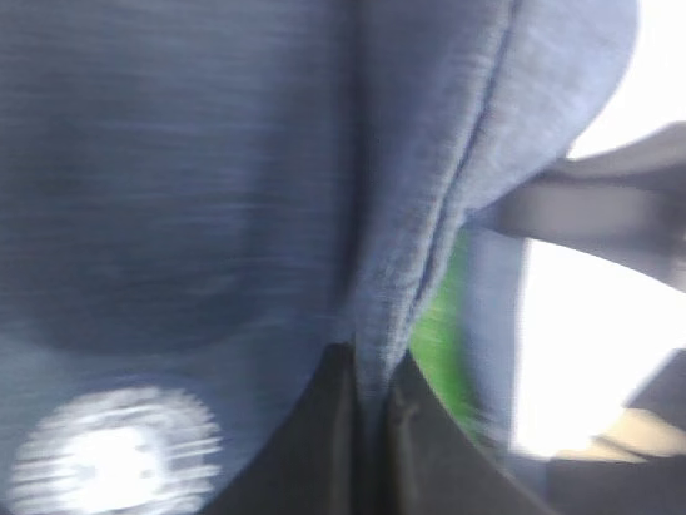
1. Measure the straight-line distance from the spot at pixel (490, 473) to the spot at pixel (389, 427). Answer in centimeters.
1.6 cm
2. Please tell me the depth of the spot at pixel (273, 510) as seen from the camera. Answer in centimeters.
6.9 cm
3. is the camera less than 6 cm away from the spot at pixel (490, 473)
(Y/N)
N
